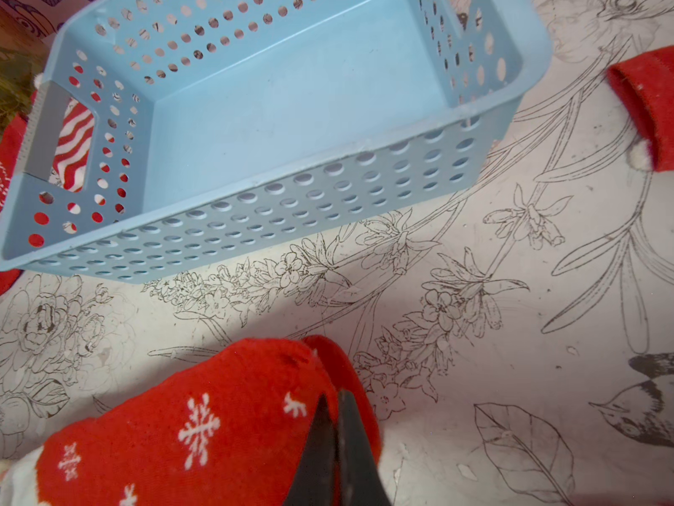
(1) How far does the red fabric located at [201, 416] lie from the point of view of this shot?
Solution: 0.117 metres
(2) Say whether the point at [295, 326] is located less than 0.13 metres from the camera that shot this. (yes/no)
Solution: no
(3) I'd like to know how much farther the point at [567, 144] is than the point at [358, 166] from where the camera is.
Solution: 0.041 metres
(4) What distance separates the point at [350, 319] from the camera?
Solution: 0.178 metres
